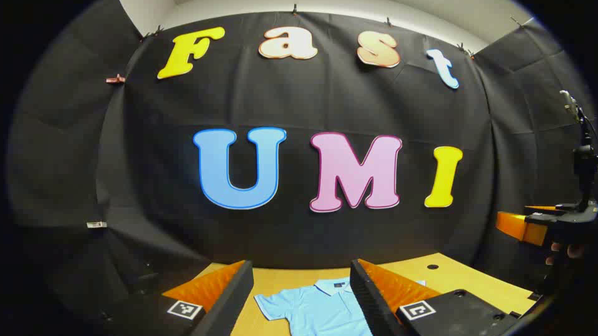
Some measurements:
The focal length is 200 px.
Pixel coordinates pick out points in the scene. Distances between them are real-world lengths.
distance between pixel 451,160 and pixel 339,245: 64.1 cm
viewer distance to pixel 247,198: 66.9 cm
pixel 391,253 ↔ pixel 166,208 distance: 97.0 cm
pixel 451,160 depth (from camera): 69.7 cm
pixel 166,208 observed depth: 65.5 cm
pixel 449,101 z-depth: 71.9 cm
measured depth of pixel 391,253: 74.2 cm
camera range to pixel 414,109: 70.5 cm
